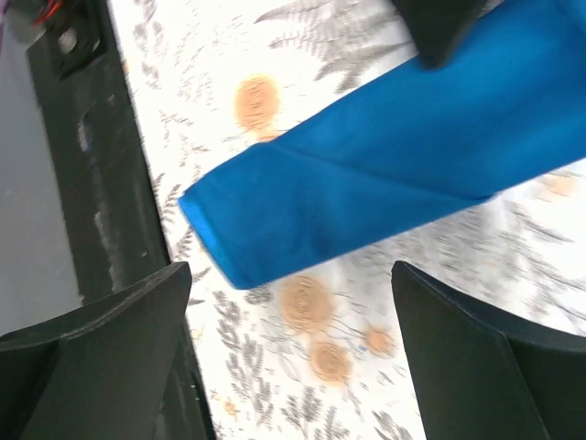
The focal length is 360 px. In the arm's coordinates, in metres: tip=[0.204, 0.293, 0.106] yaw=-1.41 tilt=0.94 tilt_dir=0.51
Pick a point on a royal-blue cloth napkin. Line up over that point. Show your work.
Royal-blue cloth napkin: pixel (412, 150)
Spot straight below the gripper: (342, 255)
Gap right in the picture ~ 0.039 m
Gap up in the picture ~ 0.059 m
Picture right, in the arm's axes = (cos(yaw), sin(yaw)) = (cos(-1.41), sin(-1.41)) = (0.160, -0.987)
Picture up, in the arm's axes = (-sin(yaw), cos(yaw)) = (0.987, 0.160)
Move = gap right * picture right + gap up * picture up = 0.039 * (0.160, -0.987) + 0.059 * (0.987, 0.160) = (0.064, -0.029) m
Target = tip + move = (0.204, 0.293) + (0.064, -0.029) = (0.268, 0.264) m
Distance to move = sqrt(0.064**2 + (-0.029)**2) = 0.070 m
Lined up already (within 0.02 m)? 0.070 >= 0.02, so no
